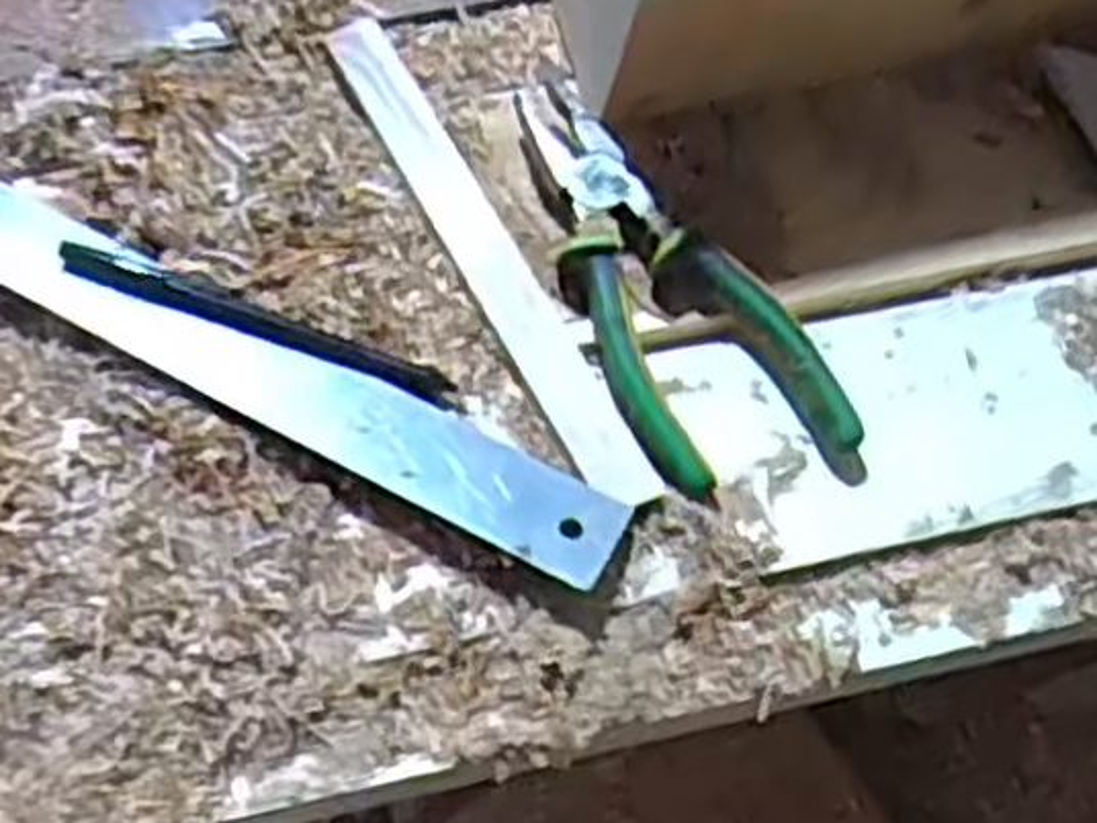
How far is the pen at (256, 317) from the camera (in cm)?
48.3
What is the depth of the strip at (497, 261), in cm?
50.2
